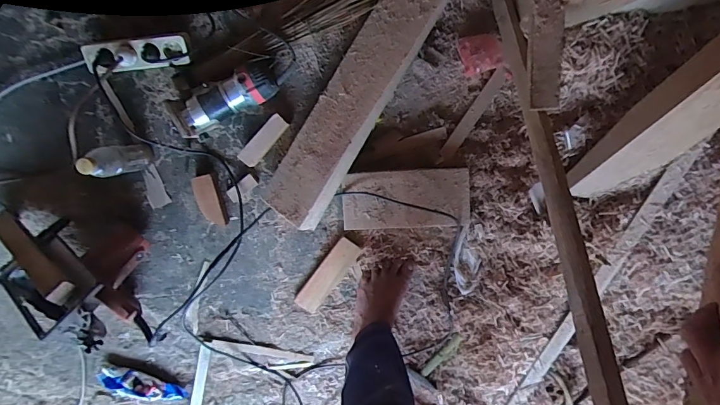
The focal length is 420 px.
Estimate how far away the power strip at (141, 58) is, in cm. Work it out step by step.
Edges: (83, 58), (189, 48)
Physical size ~ 20.9 cm
Apparent size = sqrt((189 - 83)**2 + (58 - 48)**2) = 106 px
Depth = focal length * physical size / apparent size = 420 * 20.9 / 106 = 82.8 cm
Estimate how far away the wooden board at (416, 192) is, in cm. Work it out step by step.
Edges: (342, 202), (470, 196)
Physical size ~ 26.6 cm
Apparent size = sqrt((470 - 342)**2 + (202 - 196)**2) = 128 px
Depth = focal length * physical size / apparent size = 420 * 26.6 / 128 = 87.3 cm
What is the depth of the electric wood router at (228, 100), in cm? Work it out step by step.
Edges: (173, 122), (274, 76)
Physical size ~ 22.4 cm
Apparent size = sqrt((274 - 173)**2 + (122 - 76)**2) = 111 px
Depth = focal length * physical size / apparent size = 420 * 22.4 / 111 = 84.8 cm
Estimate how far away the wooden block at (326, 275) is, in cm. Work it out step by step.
Edges: (353, 243), (302, 308)
Physical size ~ 18.9 cm
Apparent size = sqrt((353 - 302)**2 + (308 - 243)**2) = 83 px
Depth = focal length * physical size / apparent size = 420 * 18.9 / 83 = 95.6 cm
